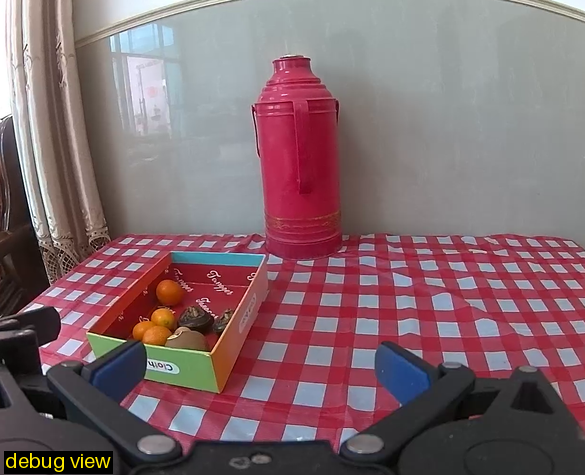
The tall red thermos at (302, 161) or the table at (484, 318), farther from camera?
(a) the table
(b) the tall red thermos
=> (b) the tall red thermos
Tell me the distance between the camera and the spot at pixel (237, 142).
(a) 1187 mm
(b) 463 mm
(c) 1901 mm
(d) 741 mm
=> (d) 741 mm
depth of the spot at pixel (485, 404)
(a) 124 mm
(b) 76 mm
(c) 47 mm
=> (b) 76 mm
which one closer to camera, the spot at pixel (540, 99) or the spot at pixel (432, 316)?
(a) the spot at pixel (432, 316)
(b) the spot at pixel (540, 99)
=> (a) the spot at pixel (432, 316)
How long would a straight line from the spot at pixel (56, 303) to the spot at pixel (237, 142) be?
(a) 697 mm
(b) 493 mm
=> (b) 493 mm
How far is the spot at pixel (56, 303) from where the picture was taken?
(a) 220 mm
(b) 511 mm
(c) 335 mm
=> (b) 511 mm
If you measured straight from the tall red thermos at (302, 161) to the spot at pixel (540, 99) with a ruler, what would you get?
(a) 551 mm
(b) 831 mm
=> (a) 551 mm
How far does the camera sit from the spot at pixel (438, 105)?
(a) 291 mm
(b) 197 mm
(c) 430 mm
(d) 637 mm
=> (d) 637 mm
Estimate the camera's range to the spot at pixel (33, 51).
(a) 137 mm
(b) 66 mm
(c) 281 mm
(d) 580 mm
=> (d) 580 mm
